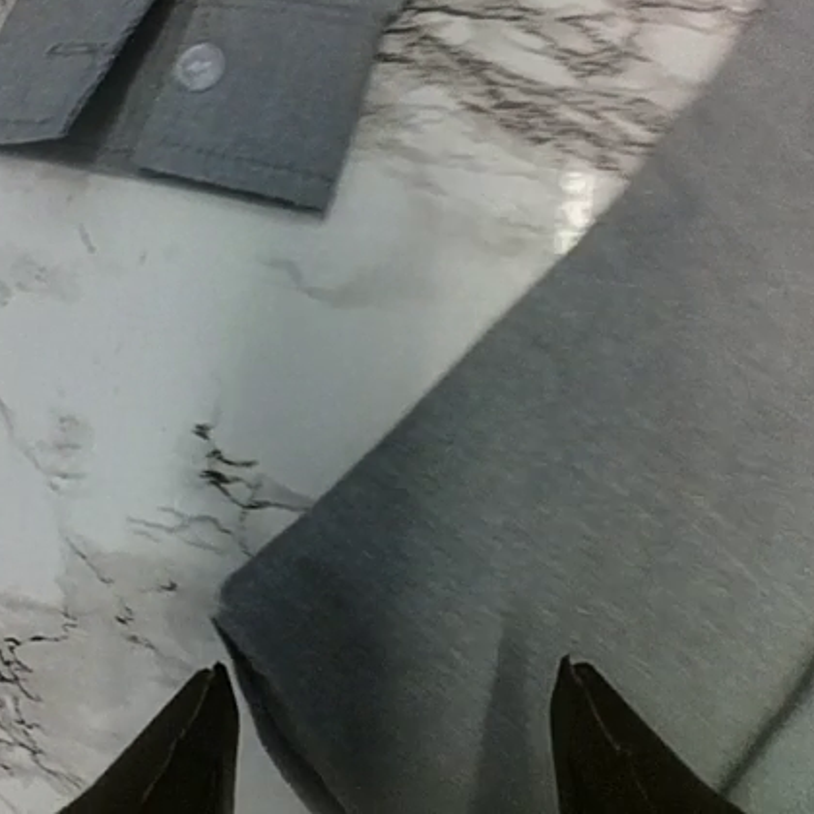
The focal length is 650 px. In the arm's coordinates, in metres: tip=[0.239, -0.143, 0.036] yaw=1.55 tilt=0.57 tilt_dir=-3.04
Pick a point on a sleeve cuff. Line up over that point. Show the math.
Sleeve cuff: pixel (192, 59)
Where the gripper would land: (407, 645)
Offset right in the image ≈ -0.051 m
Offset up in the image ≈ 0.135 m
Image right, in the arm's axes = (cos(yaw), sin(yaw)) = (cos(1.55), sin(1.55)) = (0.021, 1.000)
Image up, in the arm's axes = (-sin(yaw), cos(yaw)) = (-1.000, 0.021)
Move = offset right * image right + offset up * image up = -0.051 * (0.021, 1.000) + 0.135 * (-1.000, 0.021) = (-0.136, -0.048) m
Goal = tip + move = (0.239, -0.143) + (-0.136, -0.048) = (0.103, -0.191) m
Length of the move = sqrt((-0.136)^2 + (-0.048)^2) = 0.144 m
Lined up to begin with (within 0.02 m)? 0.144 >= 0.02, so no
